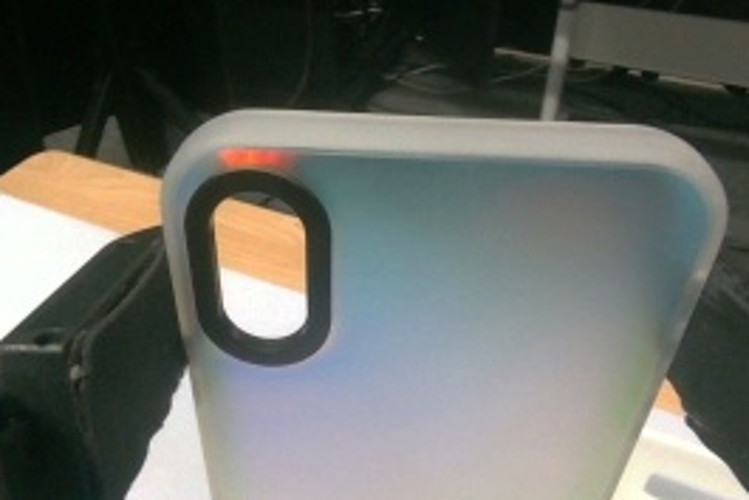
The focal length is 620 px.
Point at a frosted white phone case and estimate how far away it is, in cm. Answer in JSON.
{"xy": [453, 371], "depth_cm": 8.7}
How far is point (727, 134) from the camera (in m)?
1.738
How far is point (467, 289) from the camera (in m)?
0.080
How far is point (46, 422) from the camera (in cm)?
6.7
